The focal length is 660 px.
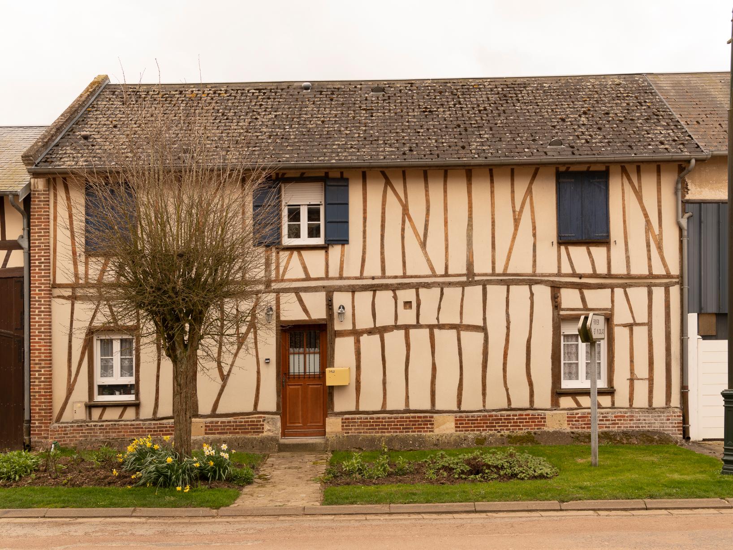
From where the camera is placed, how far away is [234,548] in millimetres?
7112

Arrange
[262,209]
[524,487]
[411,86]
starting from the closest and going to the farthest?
[524,487], [262,209], [411,86]

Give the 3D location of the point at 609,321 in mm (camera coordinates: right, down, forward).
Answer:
(4487, 860, 12125)

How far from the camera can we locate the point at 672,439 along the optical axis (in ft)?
39.1

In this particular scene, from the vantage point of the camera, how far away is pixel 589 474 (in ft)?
31.8

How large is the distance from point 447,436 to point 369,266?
3399 mm

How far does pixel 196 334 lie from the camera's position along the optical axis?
9288mm

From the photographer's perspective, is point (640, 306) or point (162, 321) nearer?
point (162, 321)

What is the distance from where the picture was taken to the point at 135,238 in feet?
28.7

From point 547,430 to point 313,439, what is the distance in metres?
4.27

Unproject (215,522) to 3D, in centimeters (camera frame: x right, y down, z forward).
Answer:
(-186, 305, 816)

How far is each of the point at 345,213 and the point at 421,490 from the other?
17.4 feet

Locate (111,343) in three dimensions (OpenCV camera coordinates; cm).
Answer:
(-471, 127, 1227)

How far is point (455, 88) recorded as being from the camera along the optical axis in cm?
1441

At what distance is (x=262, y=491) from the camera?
9425 millimetres

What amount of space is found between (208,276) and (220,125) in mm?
5152

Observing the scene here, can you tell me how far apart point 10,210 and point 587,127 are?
11.0 metres

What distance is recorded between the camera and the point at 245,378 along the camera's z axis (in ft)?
39.6

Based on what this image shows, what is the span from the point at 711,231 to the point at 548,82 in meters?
4.68

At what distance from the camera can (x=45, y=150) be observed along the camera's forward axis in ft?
39.7

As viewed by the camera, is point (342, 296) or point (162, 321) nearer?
point (162, 321)

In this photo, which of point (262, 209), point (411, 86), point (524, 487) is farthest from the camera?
point (411, 86)

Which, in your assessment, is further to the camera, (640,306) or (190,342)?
(640,306)
